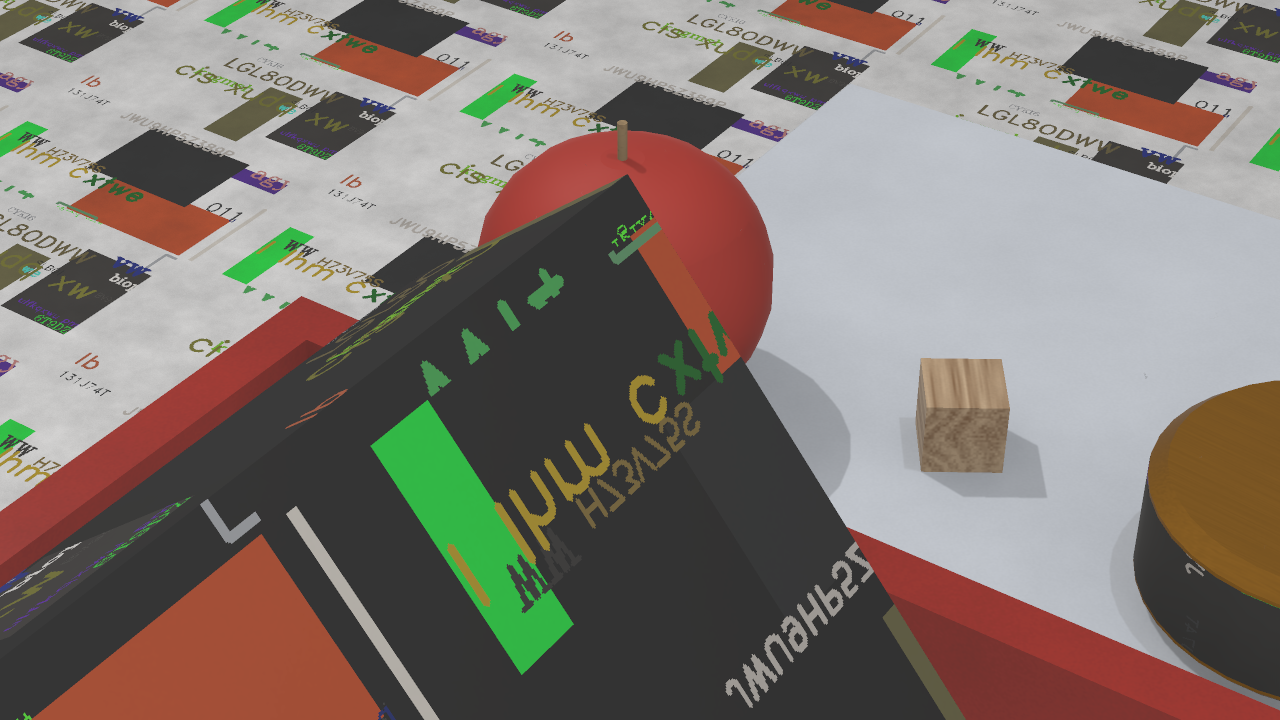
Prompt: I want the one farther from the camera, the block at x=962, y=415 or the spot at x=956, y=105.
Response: Looking at the block at x=962, y=415 and the spot at x=956, y=105, the one further back is the spot at x=956, y=105.

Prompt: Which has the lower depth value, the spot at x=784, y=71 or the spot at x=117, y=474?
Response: Of the spot at x=784, y=71 and the spot at x=117, y=474, nearest the camera position is the spot at x=117, y=474.

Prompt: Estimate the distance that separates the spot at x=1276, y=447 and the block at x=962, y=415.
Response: The distance of the spot at x=1276, y=447 from the block at x=962, y=415 is about 8 centimeters.

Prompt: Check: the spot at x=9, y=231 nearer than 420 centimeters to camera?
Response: Yes.

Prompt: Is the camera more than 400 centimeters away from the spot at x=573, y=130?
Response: No.

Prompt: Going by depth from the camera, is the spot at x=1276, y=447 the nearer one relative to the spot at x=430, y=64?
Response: Yes.

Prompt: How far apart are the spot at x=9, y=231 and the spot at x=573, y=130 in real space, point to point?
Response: The estimated distance from the spot at x=573, y=130 to the spot at x=9, y=231 is 52 centimeters.

